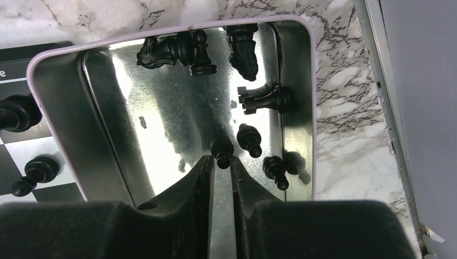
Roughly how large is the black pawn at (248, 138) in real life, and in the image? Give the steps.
Physical span: about 2.1 cm
Endpoints: (239, 129), (262, 150)
Span in pixels = sqrt((262 - 239)^2 + (150 - 129)^2) = 31 px
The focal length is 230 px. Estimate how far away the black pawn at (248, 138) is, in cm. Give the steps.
Distance = focal length * physical span / span in pixels = 230 * 2.1 / 31 = 15.6 cm
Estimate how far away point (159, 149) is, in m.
0.157
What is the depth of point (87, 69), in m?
0.131
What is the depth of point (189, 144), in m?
0.159
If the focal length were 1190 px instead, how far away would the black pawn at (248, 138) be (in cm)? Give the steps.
Distance = focal length * physical span / span in pixels = 1190 * 2.1 / 31 = 80.6 cm
